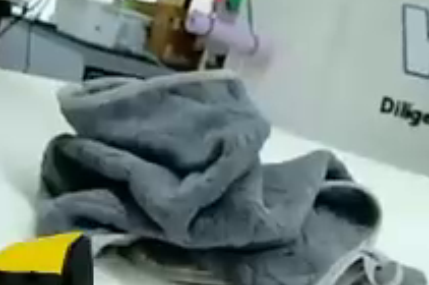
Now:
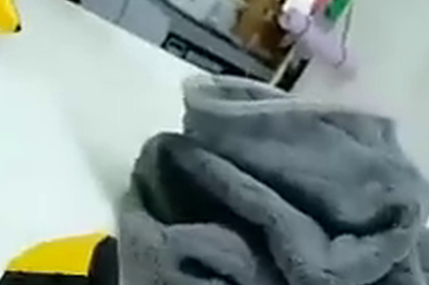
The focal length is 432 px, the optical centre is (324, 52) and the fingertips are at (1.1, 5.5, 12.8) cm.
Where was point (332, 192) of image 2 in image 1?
[176, 143]
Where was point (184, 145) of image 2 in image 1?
[69, 140]
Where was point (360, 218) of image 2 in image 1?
[201, 158]
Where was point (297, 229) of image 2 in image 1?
[147, 174]
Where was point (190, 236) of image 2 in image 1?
[74, 199]
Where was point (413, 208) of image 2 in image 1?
[234, 140]
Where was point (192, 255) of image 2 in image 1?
[78, 213]
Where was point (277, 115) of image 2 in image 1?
[131, 97]
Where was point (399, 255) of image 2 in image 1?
[230, 178]
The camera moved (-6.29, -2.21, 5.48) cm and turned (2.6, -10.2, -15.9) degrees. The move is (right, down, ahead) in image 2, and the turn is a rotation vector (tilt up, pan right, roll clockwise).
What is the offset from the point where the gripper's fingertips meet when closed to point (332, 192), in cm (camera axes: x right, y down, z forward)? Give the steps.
Same point in image 1: (176, 143)
Lens distortion: too large to triangulate
Depth by eye ≈ 20.3 cm
Right of the camera ≈ 0.4 cm
Down from the camera ≈ 6.8 cm
From the fingertips = (right, down, depth) − fingertips = (0.4, 6.8, 20.3) − (1.1, 5.5, 12.8) = (-0.7, 1.3, 7.5) cm
Between the fingers? no
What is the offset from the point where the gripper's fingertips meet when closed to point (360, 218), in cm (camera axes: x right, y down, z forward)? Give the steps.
Same point in image 1: (201, 158)
Lens distortion: too large to triangulate
Depth by eye ≈ 19.7 cm
Right of the camera ≈ 1.7 cm
Down from the camera ≈ 8.0 cm
From the fingertips = (right, down, depth) − fingertips = (1.7, 8.0, 19.7) − (1.1, 5.5, 12.8) = (0.6, 2.5, 6.9) cm
Between the fingers? no
